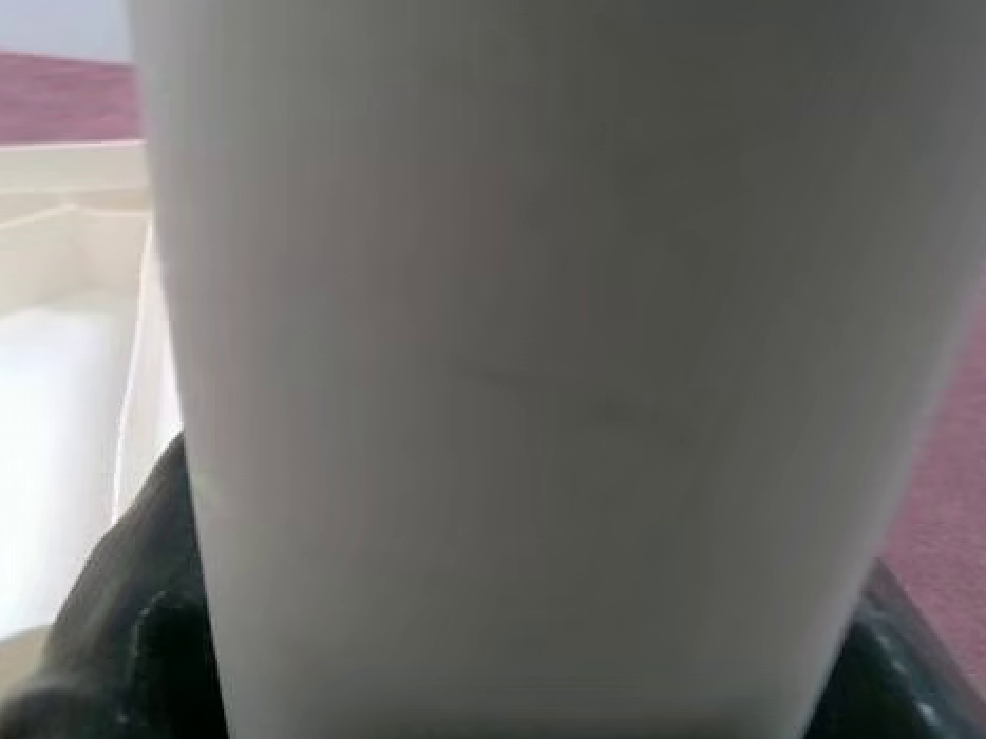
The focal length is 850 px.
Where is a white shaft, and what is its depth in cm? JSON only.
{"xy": [541, 271], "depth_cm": 5.2}
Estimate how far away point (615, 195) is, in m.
0.049
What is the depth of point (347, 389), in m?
0.058
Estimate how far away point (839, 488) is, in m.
0.060
